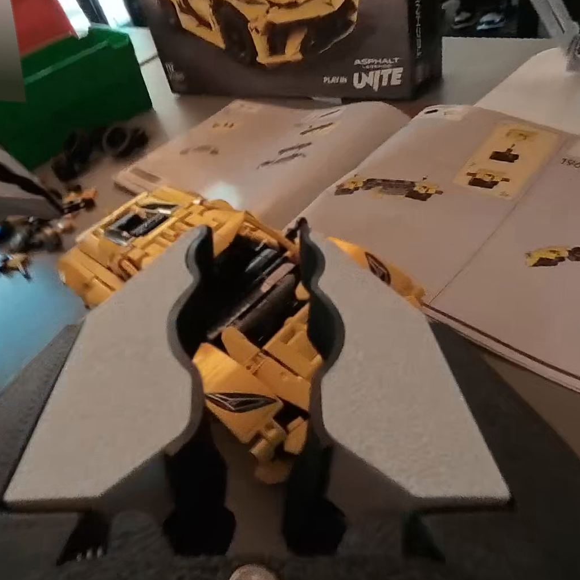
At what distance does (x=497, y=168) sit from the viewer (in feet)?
1.09

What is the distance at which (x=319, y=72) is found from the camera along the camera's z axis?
1.635ft

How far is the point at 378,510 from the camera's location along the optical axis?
2.67 inches

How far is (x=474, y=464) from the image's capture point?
0.07 m

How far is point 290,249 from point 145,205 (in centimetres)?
13.1

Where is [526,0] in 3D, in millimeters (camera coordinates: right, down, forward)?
(862, -1069, 1727)

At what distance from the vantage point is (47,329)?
35.0 centimetres

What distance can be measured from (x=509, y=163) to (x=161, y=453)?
335mm

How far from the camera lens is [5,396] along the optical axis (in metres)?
0.08

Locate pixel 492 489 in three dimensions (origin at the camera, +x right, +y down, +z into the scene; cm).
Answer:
(2.8, 2.8, 6.7)

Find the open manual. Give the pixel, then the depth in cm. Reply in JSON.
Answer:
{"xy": [544, 252], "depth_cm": 27.8}

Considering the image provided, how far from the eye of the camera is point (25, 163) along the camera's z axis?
0.59 meters

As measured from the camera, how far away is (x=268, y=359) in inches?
8.67

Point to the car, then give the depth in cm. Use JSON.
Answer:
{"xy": [248, 377], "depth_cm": 20.9}

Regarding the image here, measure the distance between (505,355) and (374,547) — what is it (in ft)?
0.67
